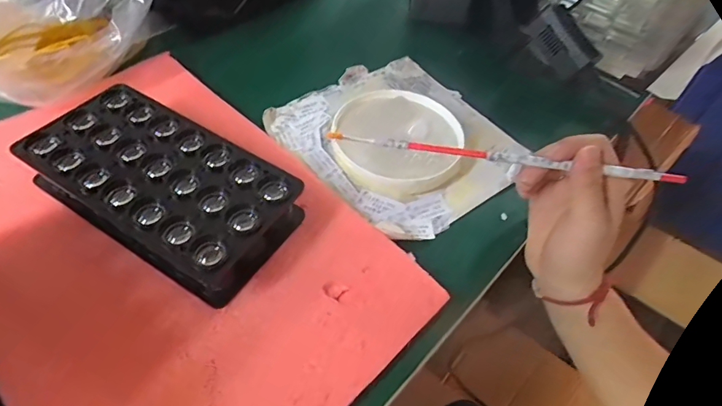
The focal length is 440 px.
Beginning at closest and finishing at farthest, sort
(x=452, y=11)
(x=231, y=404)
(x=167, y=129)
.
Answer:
(x=231, y=404) < (x=167, y=129) < (x=452, y=11)

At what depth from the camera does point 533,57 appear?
0.494 meters

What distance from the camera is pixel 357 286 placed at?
1.042ft

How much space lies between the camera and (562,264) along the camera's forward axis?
327mm

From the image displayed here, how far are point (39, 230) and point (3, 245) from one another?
0.073ft

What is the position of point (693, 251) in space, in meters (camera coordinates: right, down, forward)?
(0.684, 0.100, 0.916)

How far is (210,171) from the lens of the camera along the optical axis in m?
0.327

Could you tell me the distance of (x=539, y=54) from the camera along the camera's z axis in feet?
1.602

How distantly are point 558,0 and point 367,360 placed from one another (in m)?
0.510

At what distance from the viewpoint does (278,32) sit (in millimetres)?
568

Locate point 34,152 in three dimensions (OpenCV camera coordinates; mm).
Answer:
(-238, -37, 323)

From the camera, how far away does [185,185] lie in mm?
317

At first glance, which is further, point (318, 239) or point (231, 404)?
point (318, 239)

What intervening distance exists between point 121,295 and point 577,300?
0.327 m

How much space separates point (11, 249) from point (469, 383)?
0.713m

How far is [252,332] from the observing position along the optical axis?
0.945 ft

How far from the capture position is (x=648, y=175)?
1.012 feet

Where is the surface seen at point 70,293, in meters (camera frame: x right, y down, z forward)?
(-0.193, 0.060, 0.295)

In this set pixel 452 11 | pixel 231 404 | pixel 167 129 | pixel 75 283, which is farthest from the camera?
pixel 452 11

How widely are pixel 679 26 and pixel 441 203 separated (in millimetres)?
384

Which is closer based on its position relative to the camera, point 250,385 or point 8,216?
point 250,385

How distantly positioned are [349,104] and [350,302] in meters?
0.199

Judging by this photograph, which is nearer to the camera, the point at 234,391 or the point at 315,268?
the point at 234,391
